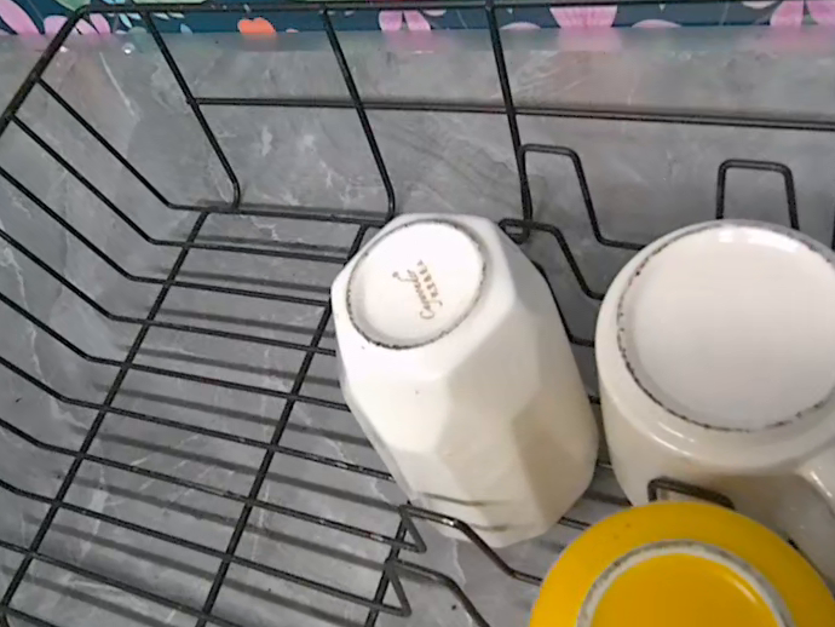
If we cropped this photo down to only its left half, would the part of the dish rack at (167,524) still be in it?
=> yes
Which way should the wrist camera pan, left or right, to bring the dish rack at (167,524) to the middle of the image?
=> left
